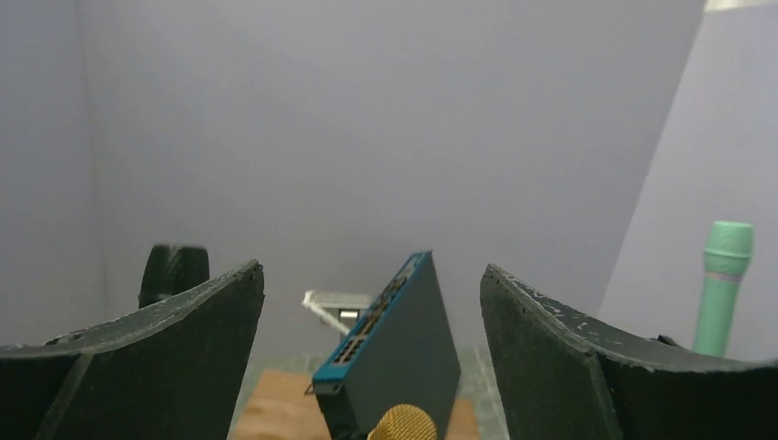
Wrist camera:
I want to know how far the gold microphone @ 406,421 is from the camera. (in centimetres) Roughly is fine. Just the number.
27
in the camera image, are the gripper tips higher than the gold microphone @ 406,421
yes
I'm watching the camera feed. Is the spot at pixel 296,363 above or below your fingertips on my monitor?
below
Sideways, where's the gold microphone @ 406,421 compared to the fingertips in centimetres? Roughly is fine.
right: 2
